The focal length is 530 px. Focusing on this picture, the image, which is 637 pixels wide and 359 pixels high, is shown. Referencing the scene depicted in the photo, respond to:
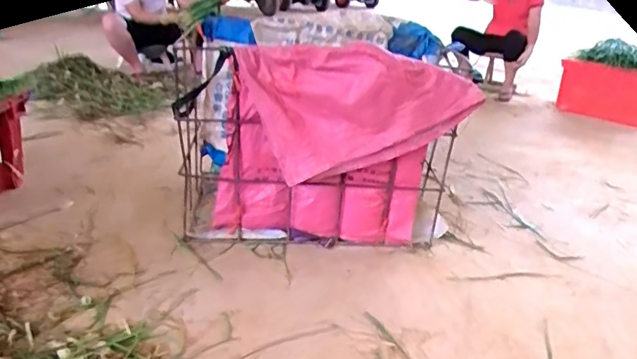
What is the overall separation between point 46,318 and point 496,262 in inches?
48.62

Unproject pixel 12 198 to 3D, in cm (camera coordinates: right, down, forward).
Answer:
(-103.6, 6.5, 179.6)

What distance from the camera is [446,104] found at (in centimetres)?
135.9

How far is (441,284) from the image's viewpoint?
144.8 cm

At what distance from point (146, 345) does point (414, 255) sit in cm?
77.5

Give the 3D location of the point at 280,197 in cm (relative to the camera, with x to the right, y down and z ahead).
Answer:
(-10.6, 5.1, 149.8)

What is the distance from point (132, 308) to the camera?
130.4cm

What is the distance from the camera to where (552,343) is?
1.29 metres

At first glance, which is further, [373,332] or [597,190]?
[597,190]

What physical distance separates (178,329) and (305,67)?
2.277 feet

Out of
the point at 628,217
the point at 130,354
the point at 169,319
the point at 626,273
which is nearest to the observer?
the point at 130,354

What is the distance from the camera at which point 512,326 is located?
1.34m

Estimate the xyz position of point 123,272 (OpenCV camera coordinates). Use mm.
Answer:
(-532, 252, 1448)

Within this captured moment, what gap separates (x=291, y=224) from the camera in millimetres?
1590

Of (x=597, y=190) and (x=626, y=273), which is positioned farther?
(x=597, y=190)

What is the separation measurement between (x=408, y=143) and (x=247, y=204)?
485mm

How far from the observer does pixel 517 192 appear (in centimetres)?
211.3

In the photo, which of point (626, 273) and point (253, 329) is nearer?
point (253, 329)

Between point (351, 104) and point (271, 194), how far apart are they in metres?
0.35

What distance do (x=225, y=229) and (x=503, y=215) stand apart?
38.17 inches

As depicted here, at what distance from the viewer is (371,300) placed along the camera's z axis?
138.4cm

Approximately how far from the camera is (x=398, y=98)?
127.7 cm

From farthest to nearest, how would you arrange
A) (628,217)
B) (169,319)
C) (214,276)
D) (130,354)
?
(628,217)
(214,276)
(169,319)
(130,354)
